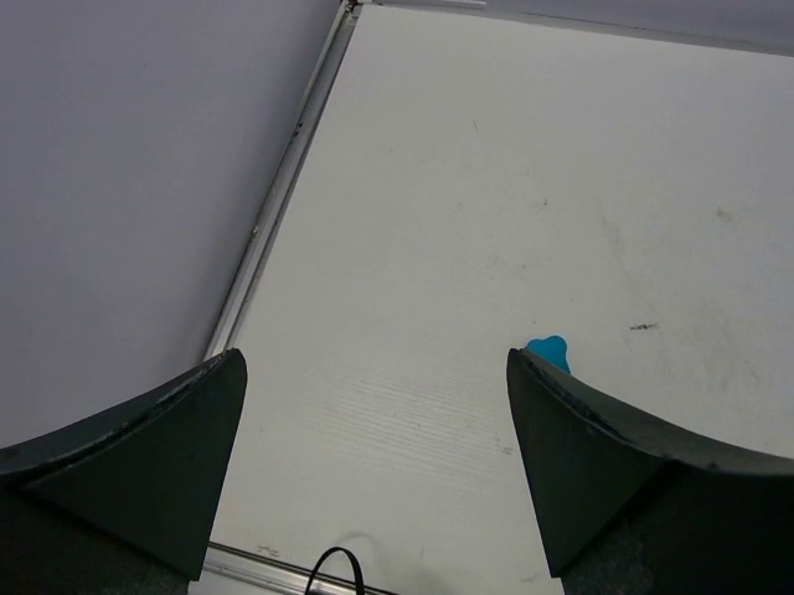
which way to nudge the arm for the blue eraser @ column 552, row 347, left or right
right
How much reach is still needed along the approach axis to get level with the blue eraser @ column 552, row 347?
approx. 18.0 cm
